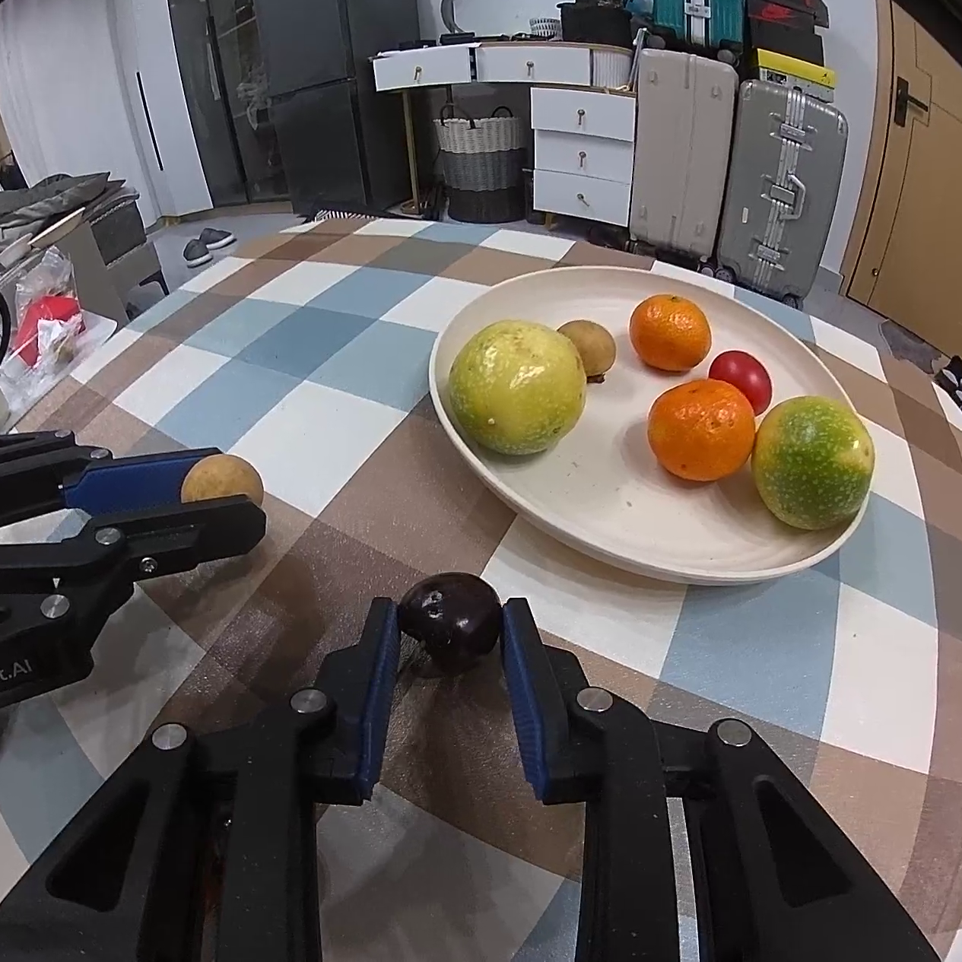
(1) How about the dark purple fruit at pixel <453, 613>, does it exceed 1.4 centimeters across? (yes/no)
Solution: Yes
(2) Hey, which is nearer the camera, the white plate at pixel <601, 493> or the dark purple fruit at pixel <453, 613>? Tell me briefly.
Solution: Pretty sure it's the dark purple fruit.
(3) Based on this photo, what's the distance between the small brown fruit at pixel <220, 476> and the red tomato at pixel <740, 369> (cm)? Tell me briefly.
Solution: About 20.6 centimeters.
